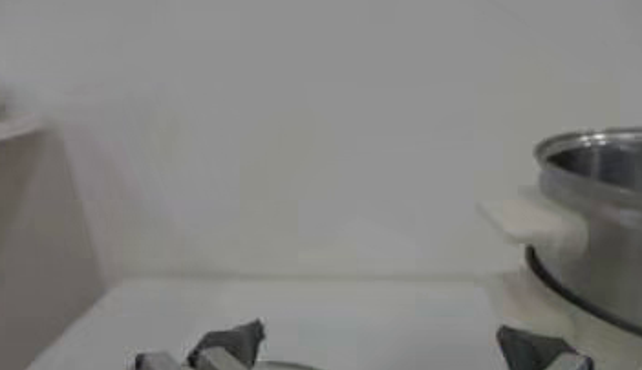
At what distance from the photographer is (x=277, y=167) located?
739mm

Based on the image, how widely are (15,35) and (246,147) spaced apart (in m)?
0.301

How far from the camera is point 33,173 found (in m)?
0.773

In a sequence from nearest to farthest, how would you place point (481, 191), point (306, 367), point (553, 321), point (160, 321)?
point (553, 321)
point (306, 367)
point (160, 321)
point (481, 191)

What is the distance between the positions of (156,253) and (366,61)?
361 millimetres

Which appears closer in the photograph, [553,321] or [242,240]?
[553,321]

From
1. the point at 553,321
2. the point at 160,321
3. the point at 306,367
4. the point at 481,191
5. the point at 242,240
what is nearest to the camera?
the point at 553,321

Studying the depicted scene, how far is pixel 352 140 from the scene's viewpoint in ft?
2.363

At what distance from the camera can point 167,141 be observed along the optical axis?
2.447 ft

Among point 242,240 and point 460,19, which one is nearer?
point 460,19

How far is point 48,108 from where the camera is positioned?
2.462 ft

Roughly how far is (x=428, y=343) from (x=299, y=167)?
10.38 inches

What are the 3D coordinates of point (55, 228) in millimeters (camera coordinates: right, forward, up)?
(-337, 789, -55)

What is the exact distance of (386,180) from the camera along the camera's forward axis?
72.7 centimetres

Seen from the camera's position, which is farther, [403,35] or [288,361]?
[403,35]

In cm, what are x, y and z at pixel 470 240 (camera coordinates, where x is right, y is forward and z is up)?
(18.6, 73.3, -6.9)

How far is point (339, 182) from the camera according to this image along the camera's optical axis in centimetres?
73.5

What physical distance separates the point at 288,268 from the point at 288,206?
81 millimetres

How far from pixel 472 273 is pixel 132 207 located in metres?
0.435

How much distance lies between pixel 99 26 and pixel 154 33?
65 mm

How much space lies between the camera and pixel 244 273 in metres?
0.776

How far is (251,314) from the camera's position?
67.4 cm

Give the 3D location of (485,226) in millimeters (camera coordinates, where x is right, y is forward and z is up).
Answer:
(203, 727, -51)
